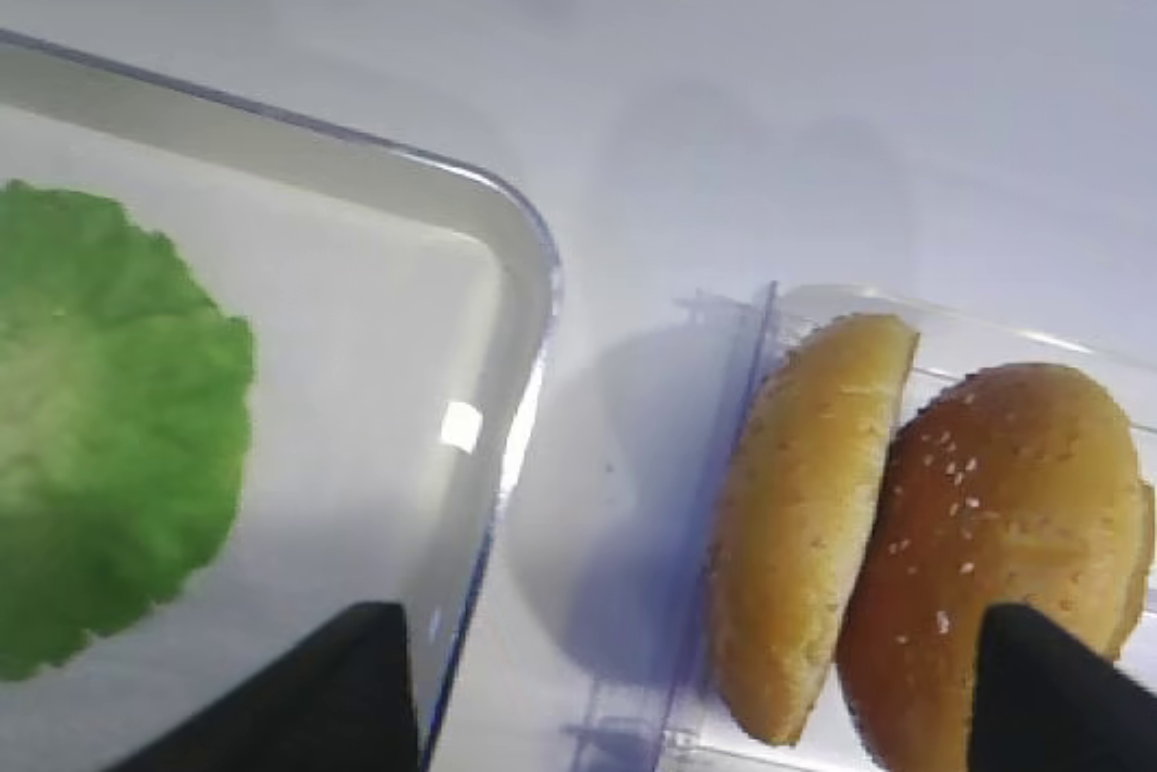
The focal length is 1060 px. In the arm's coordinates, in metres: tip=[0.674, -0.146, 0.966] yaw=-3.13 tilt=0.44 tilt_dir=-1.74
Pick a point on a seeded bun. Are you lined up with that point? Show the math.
Seeded bun: at (1016, 499)
Spot straight below the gripper: (641, 567)
Error right in the image ≈ 0.066 m
Error up in the image ≈ 0.018 m
Image right, in the arm's axes = (cos(yaw), sin(yaw)) = (cos(-3.13), sin(-3.13)) = (-1.000, -0.012)
Image up, in the arm's axes = (-sin(yaw), cos(yaw)) = (0.012, -1.000)
Move = error right × image right + error up × image up = 0.066 × (-1.000, -0.012) + 0.018 × (0.012, -1.000) = (-0.066, -0.019) m
Goal = tip + move = (0.674, -0.146) + (-0.066, -0.019) = (0.608, -0.165) m
Length of the move = √((-0.066)² + (-0.019)²) = 0.069 m
Lined up (within 0.02 m)? 0.069 ≥ 0.02, so no
